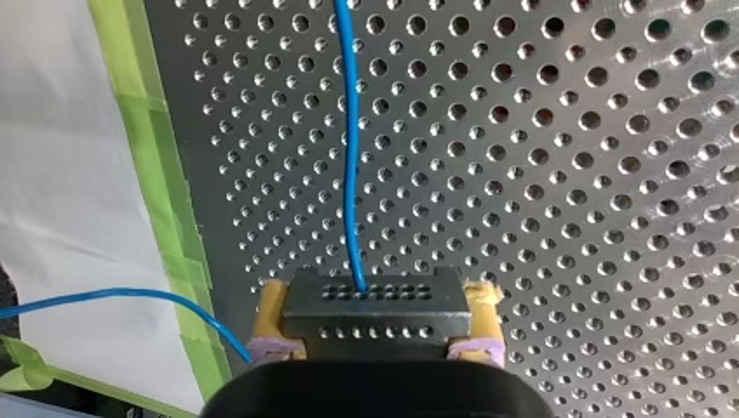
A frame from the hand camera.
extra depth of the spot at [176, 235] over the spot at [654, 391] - 7.8 cm
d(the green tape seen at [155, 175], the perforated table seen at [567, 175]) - 26.5 cm
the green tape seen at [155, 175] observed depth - 36.1 cm
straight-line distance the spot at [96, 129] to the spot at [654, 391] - 39.6 cm
